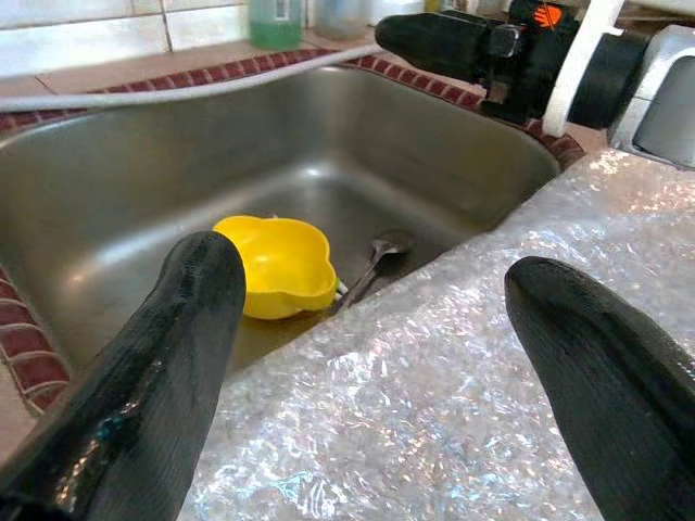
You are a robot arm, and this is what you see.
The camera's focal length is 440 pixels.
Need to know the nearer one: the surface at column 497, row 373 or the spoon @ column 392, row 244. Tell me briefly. Going with the surface at column 497, row 373.
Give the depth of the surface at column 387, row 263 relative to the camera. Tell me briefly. Approximately 47.8 cm.
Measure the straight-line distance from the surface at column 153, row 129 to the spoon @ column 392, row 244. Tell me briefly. Straight line: 26.7 cm.
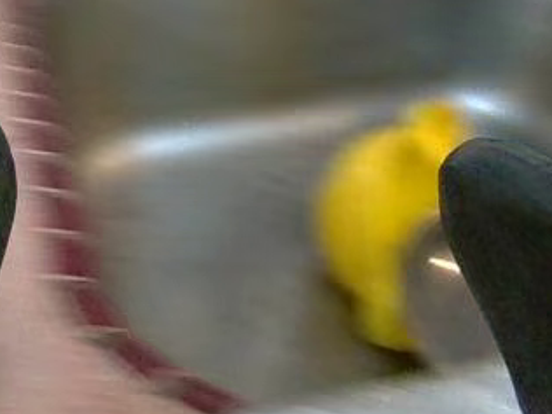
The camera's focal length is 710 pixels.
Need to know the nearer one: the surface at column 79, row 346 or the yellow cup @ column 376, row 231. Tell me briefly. Going with the surface at column 79, row 346.
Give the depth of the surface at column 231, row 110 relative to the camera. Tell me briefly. Approximately 48.6 cm.
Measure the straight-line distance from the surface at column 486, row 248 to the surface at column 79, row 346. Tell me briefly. Straight line: 11.8 cm.
